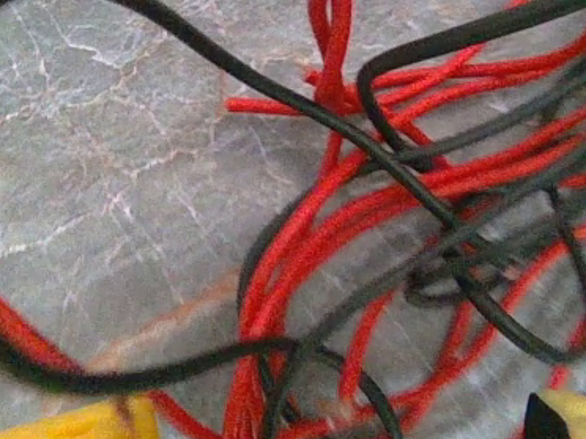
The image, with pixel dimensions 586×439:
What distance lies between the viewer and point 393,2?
153 millimetres

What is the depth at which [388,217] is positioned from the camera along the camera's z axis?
0.475ft

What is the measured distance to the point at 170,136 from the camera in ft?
0.47

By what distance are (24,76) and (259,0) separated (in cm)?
5.6

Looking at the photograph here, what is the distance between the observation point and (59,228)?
137 mm

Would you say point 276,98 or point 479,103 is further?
point 479,103

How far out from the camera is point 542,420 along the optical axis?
8.4cm

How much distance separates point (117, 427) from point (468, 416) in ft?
0.31

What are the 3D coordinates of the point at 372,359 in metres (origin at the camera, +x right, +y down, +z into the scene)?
(0.019, 0.033, 0.146)

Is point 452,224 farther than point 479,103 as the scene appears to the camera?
No

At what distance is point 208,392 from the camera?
140 millimetres

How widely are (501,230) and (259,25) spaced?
0.256 ft

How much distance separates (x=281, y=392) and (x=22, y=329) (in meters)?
0.06

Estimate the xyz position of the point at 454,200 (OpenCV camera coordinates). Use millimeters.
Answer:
(37, -4, 141)

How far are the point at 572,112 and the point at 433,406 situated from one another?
82 mm

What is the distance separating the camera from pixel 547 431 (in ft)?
0.27

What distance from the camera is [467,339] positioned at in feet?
0.49

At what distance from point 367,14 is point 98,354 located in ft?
0.33

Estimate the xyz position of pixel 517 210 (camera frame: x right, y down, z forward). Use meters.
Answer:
(0.057, -0.002, 0.154)

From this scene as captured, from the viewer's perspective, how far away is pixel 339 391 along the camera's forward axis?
5.41 inches
